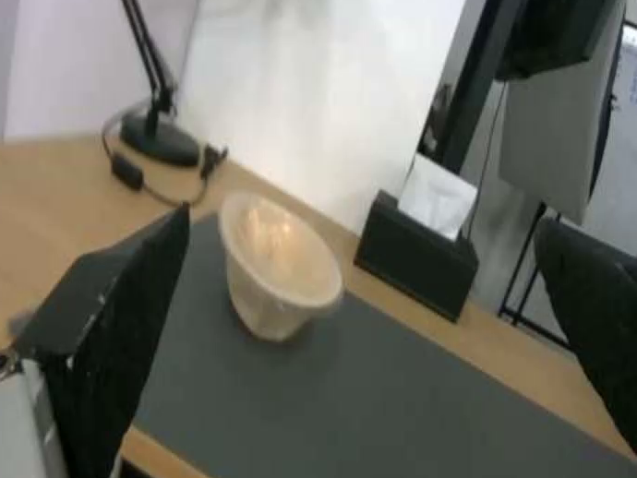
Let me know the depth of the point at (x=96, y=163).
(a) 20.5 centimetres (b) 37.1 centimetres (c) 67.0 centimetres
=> (c) 67.0 centimetres
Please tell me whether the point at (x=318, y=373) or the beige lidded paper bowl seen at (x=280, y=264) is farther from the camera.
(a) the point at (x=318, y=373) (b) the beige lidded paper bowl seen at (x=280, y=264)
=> (b) the beige lidded paper bowl seen at (x=280, y=264)
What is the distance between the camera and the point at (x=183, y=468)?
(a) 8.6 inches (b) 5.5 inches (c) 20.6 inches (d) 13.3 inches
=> (d) 13.3 inches
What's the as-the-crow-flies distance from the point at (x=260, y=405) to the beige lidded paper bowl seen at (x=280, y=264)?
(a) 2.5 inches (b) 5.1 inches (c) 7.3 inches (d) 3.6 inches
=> (c) 7.3 inches
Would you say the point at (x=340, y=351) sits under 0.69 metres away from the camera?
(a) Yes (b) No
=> (a) Yes
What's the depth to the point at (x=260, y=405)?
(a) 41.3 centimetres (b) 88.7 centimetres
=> (a) 41.3 centimetres
